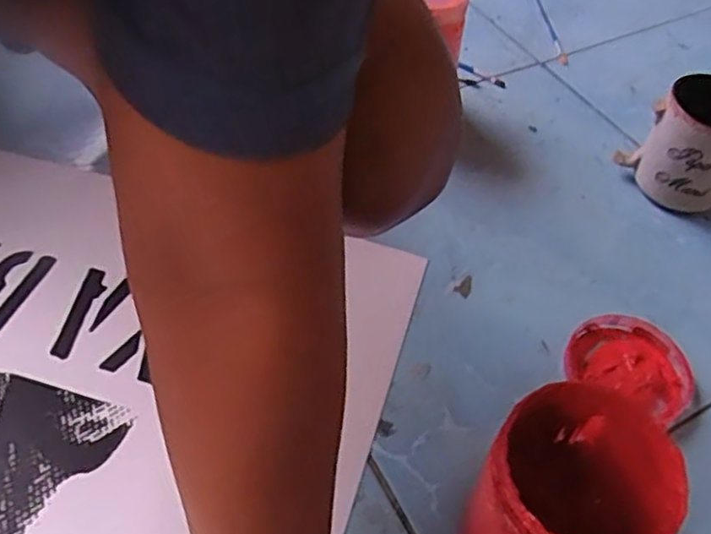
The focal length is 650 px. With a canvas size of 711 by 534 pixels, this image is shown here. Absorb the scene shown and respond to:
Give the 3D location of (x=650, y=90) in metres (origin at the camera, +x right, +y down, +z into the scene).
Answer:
(0.323, -0.193, 0.692)

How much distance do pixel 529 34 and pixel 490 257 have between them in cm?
35.4

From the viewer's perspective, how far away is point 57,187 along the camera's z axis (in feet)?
1.915

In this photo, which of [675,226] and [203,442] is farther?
[675,226]

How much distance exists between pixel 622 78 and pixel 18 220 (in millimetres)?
630

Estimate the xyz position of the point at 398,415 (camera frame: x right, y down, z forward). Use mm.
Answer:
(30, 104, 454)

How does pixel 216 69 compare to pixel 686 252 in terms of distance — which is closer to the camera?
pixel 216 69

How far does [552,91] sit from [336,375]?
54.2 centimetres

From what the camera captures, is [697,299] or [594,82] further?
[594,82]

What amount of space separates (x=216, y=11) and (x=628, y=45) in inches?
28.05

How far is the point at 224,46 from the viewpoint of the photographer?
7.15 inches

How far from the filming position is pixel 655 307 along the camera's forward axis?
1.676ft

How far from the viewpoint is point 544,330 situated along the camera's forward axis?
0.500 metres

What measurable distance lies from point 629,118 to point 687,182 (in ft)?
0.447

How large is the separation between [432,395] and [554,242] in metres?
0.193

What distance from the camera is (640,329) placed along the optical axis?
19.42 inches

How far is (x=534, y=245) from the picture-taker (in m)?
0.558

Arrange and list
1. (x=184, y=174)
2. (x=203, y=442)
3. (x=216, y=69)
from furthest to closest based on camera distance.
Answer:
(x=203, y=442) > (x=184, y=174) > (x=216, y=69)

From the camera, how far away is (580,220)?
0.580m

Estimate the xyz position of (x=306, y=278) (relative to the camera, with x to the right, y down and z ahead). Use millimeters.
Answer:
(-18, 4, 233)

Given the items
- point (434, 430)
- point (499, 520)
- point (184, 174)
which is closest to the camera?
point (184, 174)

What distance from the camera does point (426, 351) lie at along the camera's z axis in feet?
1.591

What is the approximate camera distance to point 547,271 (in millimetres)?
541
